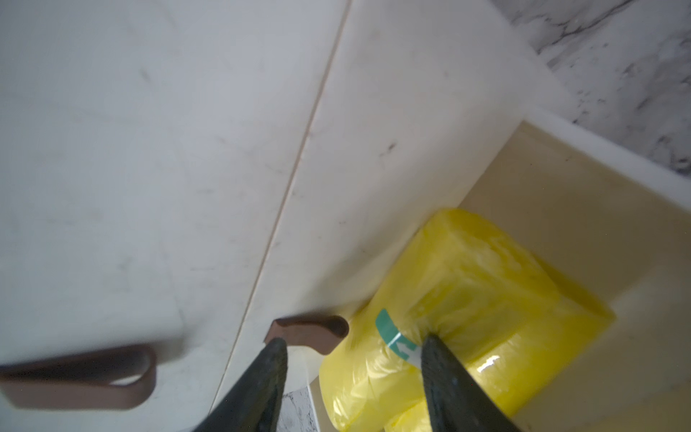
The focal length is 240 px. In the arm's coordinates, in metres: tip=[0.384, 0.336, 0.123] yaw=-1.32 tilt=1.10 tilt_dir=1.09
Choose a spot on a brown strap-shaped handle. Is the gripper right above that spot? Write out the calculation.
Brown strap-shaped handle: pixel (66, 383)
Spot straight below the gripper: (382, 344)
Error right in the image ≈ -0.019 m
Error up in the image ≈ 0.002 m
Image right, in the arm's axes = (cos(yaw), sin(yaw)) = (cos(-1.32), sin(-1.32)) = (0.248, -0.969)
Image up, in the arm's axes = (-sin(yaw), cos(yaw)) = (0.969, 0.248)
Move = error right · image right + error up · image up = -0.019 · (0.248, -0.969) + 0.002 · (0.969, 0.248) = (-0.003, 0.019) m
Goal = tip + move = (0.384, 0.336) + (-0.003, 0.019) = (0.381, 0.355) m
Length of the move = √((-0.003)² + 0.019²) = 0.019 m
Lined up (within 0.02 m)? 0.019 < 0.02, so yes
